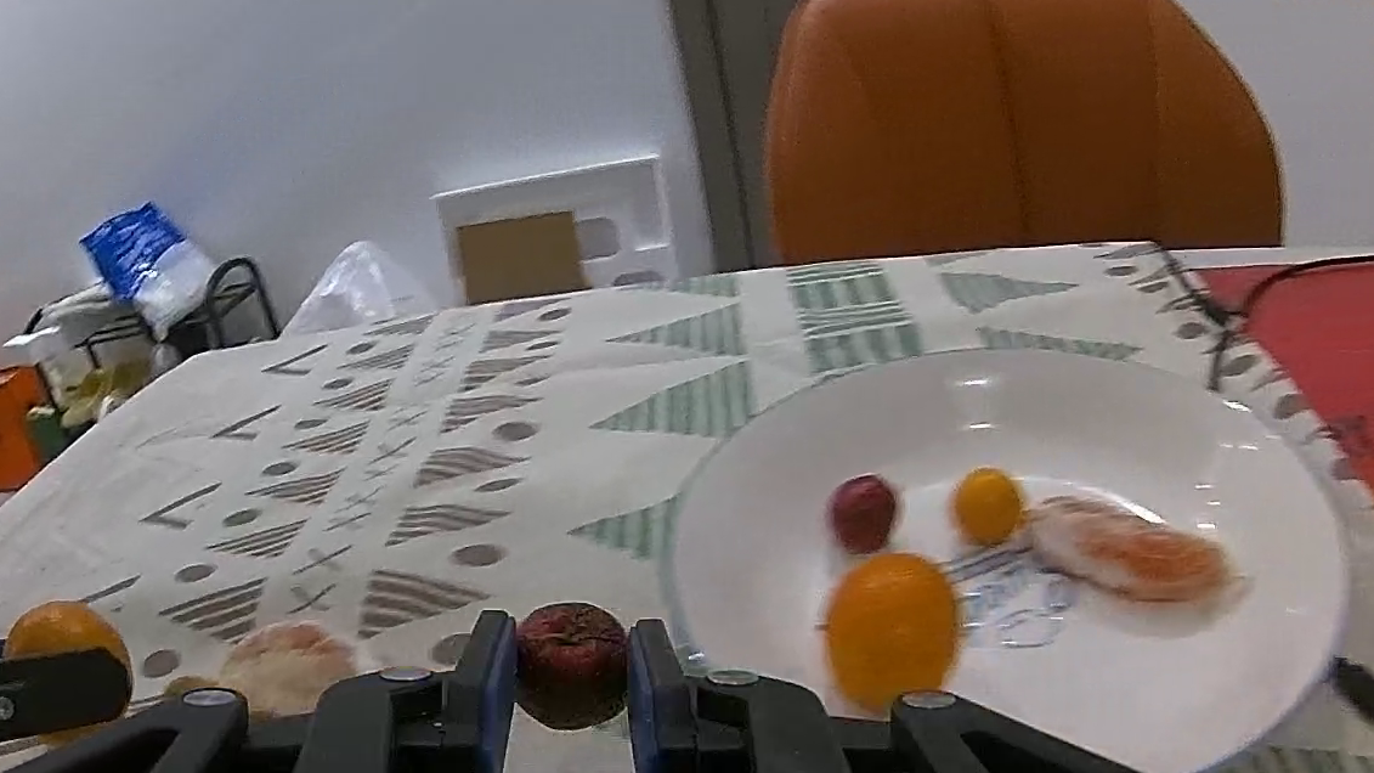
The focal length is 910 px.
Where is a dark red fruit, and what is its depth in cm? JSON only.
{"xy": [574, 663], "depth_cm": 12.9}
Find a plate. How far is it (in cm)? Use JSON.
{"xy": [793, 455], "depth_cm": 30.7}
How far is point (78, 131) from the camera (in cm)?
185.2
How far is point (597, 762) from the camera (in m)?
0.240
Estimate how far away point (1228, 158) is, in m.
0.603
